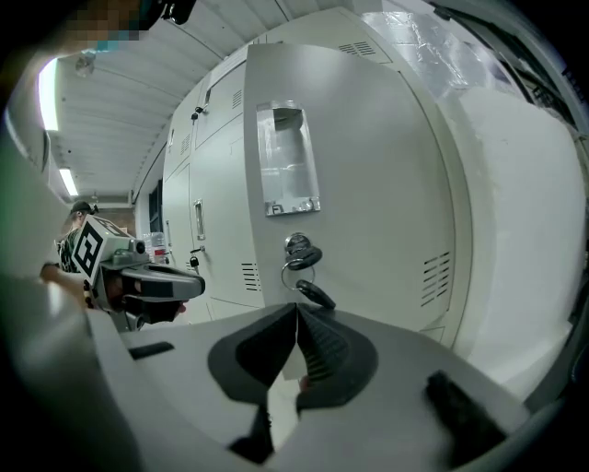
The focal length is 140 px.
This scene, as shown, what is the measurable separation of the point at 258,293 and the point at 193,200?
0.318 metres

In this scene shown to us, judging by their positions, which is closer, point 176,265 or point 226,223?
point 226,223

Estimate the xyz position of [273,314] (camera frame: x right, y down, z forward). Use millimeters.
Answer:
(-15, 54, 87)

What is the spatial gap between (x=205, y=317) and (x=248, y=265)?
1.044ft

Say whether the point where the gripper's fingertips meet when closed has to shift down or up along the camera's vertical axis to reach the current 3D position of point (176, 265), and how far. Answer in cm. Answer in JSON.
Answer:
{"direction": "down", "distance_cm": 6.5}

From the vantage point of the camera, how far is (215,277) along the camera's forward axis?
0.325 metres

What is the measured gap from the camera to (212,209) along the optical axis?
1.015 ft

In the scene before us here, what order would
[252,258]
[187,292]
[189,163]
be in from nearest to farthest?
[187,292] < [252,258] < [189,163]

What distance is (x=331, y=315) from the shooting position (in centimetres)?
8.7

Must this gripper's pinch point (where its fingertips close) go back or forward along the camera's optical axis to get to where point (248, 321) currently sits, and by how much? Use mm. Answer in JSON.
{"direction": "back", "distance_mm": 33}

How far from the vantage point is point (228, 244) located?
0.963 feet

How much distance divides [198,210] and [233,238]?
0.158 metres

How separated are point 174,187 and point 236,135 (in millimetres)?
356

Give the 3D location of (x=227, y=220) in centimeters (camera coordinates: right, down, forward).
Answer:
(-15.0, -3.1, 28.9)

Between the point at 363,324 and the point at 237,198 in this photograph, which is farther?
the point at 237,198

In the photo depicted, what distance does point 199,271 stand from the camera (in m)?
0.358

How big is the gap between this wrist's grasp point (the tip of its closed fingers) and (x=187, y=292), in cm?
13.1

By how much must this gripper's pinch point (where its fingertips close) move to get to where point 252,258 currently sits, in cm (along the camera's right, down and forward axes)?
(-7.9, -0.6, 16.2)

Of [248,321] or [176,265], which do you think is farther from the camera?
[176,265]

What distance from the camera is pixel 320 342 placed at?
0.240 ft

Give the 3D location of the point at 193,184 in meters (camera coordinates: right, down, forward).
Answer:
(-0.300, -0.147, 0.343)

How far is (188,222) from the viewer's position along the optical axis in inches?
14.54

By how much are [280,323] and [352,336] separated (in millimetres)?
47

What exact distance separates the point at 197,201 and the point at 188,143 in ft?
0.851

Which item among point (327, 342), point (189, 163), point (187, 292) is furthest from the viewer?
point (189, 163)

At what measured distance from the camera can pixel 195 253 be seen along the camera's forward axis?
0.357 meters

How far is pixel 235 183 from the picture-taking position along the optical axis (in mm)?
273
